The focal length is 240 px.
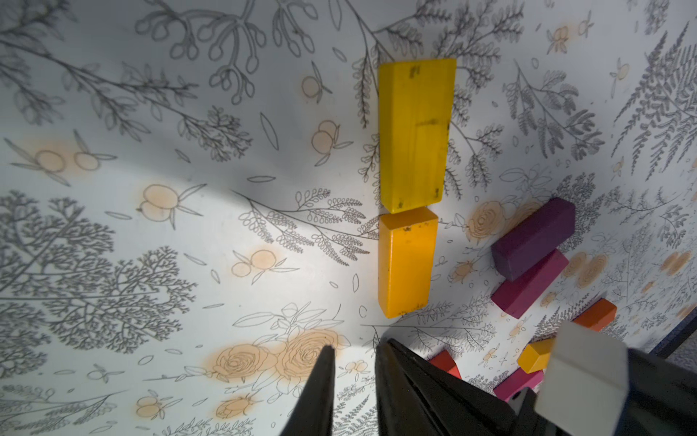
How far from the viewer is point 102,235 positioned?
93 millimetres

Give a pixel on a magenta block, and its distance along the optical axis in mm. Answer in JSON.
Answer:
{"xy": [528, 289], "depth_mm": 191}

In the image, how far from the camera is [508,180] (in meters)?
0.15

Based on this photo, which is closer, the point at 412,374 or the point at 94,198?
the point at 94,198

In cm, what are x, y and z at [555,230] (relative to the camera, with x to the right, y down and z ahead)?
(14.1, 0.9, 17.0)

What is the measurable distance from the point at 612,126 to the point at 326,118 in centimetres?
20.0

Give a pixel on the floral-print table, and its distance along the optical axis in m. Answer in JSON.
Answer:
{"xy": [150, 226], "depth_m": 0.097}

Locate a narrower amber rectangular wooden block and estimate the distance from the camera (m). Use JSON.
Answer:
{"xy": [407, 264], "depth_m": 0.133}

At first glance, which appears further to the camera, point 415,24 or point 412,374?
point 412,374

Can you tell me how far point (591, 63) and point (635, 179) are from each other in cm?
13.5

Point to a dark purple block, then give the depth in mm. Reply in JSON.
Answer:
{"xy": [533, 243], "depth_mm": 168}

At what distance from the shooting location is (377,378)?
99mm

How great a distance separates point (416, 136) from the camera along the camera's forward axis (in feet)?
0.34

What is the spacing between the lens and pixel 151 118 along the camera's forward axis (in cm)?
8.4

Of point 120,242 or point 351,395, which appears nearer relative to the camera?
point 120,242

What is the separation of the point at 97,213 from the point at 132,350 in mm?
67

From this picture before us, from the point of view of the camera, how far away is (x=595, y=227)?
0.22 meters

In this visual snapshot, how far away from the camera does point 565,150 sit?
0.16m

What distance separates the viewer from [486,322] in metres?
0.22

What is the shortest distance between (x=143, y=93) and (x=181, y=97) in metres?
0.01

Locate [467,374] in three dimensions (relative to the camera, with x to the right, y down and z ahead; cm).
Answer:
(11.9, 15.2, 25.3)

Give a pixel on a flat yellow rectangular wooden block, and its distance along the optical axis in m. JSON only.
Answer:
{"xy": [413, 132], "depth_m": 0.103}
